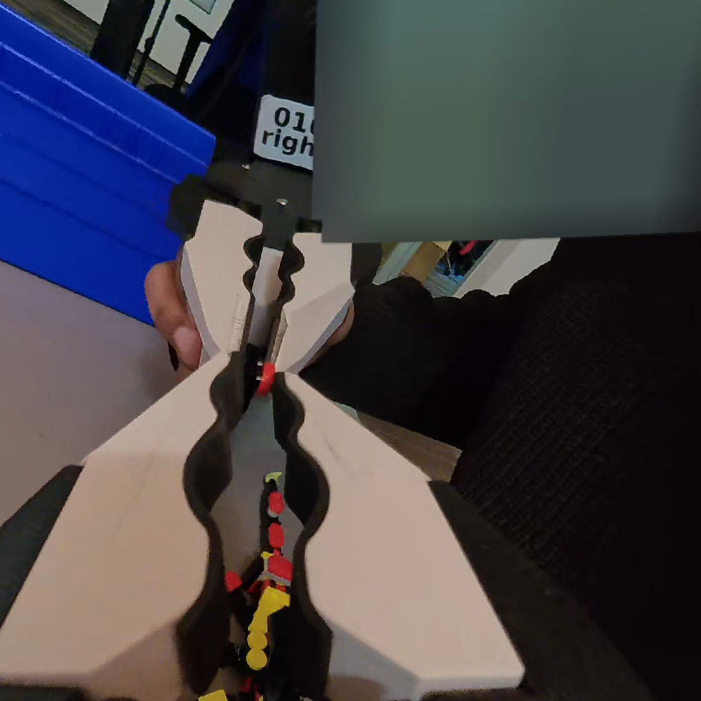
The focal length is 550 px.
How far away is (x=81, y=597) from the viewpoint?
6.5 cm

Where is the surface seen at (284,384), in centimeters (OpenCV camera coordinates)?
(-1.6, 0.9, 12.4)

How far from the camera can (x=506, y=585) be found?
76 millimetres

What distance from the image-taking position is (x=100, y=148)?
307mm

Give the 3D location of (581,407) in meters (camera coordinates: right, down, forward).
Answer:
(0.096, 0.027, 0.250)

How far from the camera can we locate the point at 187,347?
0.716ft

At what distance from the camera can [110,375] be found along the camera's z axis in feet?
1.012

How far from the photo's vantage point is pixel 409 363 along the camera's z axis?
40.5 centimetres

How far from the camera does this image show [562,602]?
0.075 m

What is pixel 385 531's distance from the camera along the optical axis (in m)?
0.083

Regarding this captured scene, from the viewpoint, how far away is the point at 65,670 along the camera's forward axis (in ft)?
0.182

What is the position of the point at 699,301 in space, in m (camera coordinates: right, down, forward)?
(0.123, -0.015, 0.224)
